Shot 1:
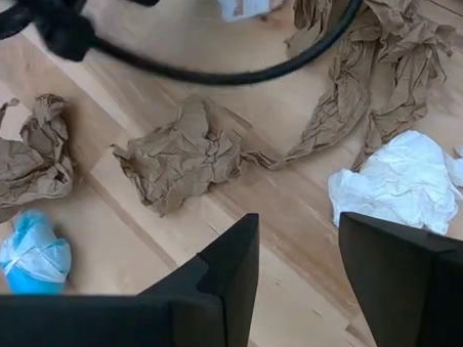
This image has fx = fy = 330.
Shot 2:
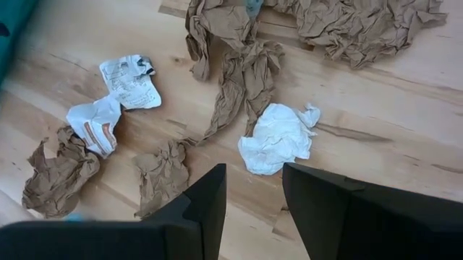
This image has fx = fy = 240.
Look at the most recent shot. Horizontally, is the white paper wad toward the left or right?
left
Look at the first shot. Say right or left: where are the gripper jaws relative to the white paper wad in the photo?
left
